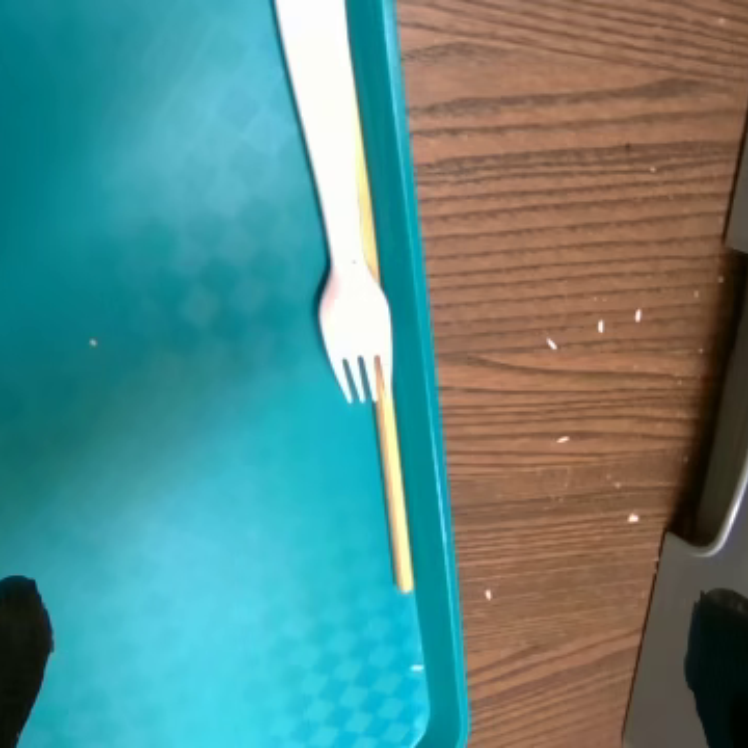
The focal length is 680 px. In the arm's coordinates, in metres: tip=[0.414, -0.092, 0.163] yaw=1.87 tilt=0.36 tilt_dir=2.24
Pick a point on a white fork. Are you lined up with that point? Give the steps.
White fork: pixel (318, 94)
Going straight down, the gripper lands at: (215, 329)
Gap right in the image ≈ 0.037 m
Gap up in the image ≈ 0.080 m
Image right, in the arm's axes = (cos(yaw), sin(yaw)) = (cos(1.87), sin(1.87)) = (-0.295, 0.956)
Image up, in the arm's axes = (-sin(yaw), cos(yaw)) = (-0.956, -0.295)
Move = gap right × image right + gap up × image up = 0.037 × (-0.295, 0.956) + 0.080 × (-0.956, -0.295) = (-0.087, 0.012) m
Target = tip + move = (0.414, -0.092) + (-0.087, 0.012) = (0.327, -0.080) m
Length of the move = √((-0.087)² + 0.012²) = 0.088 m
Lined up (within 0.02 m)? 0.088 ≥ 0.02, so no
